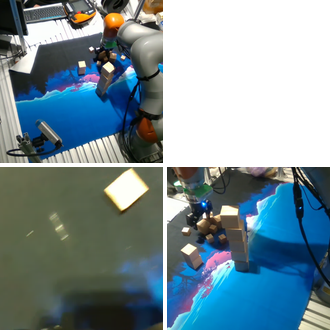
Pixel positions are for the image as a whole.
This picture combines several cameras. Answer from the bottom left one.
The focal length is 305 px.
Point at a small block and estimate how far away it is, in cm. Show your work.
Pixel: (125, 188)
Endpoints: (116, 179), (135, 201)
Span in pixels = sqrt((135 - 116)**2 + (201 - 179)**2) = 29 px
Actual span ~ 3.1 cm
Depth = focal length * actual span / span in pixels = 305 * 3.1 / 29 = 32.6 cm
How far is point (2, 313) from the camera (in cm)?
34.2
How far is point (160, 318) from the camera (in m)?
0.347
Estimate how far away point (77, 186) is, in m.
0.351
